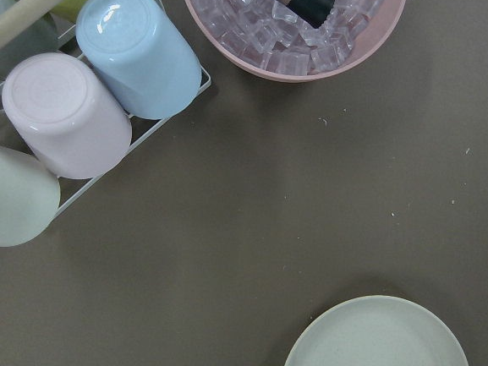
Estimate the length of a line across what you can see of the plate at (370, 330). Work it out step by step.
Physical size ≈ 15.1 cm
Edges: (304, 330), (450, 330)
Size in the image = 450 − 304 = 146 px
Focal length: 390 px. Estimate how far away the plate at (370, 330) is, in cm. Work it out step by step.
Depth = focal length × physical size ÷ size in the image = 390 × 15.1 ÷ 146 = 40.3 cm
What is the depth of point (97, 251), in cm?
39.2
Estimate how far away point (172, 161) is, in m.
0.40
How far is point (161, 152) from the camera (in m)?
0.40
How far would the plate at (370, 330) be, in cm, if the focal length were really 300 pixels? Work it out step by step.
Depth = focal length × physical size ÷ size in the image = 300 × 15.1 ÷ 146 = 31.0 cm
